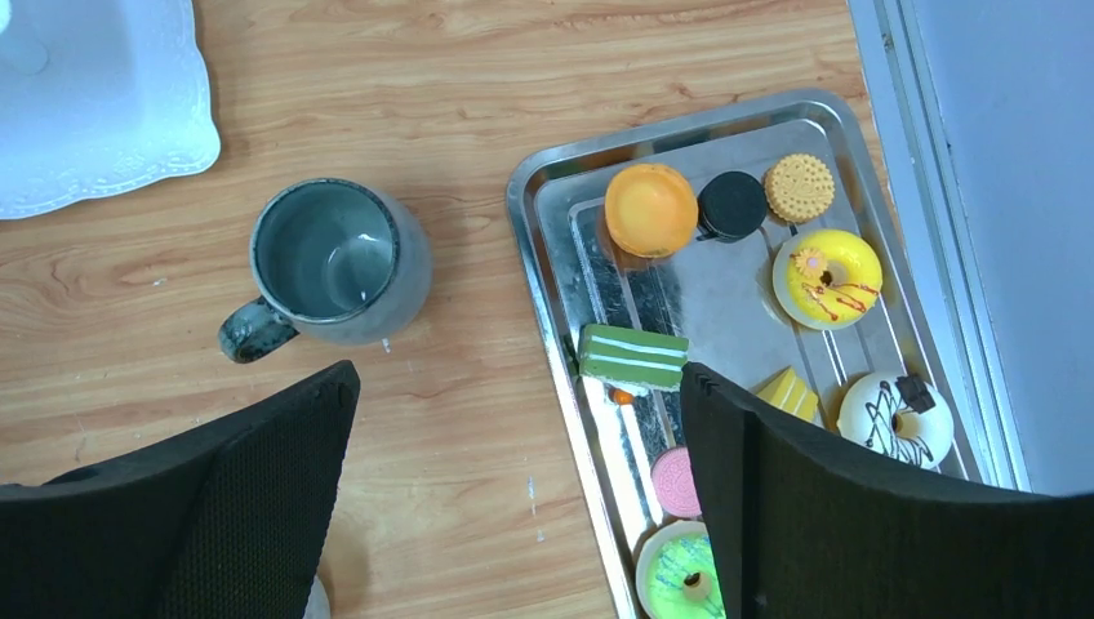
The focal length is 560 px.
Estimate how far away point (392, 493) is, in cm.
36.4
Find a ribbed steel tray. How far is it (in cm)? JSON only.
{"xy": [542, 194], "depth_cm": 39.0}
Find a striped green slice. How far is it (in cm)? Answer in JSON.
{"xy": [632, 357], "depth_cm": 35.0}
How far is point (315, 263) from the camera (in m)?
0.358
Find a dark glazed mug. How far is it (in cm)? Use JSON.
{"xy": [338, 258], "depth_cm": 37.3}
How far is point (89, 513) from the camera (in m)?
0.060
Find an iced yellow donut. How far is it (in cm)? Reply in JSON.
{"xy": [827, 276], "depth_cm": 36.6}
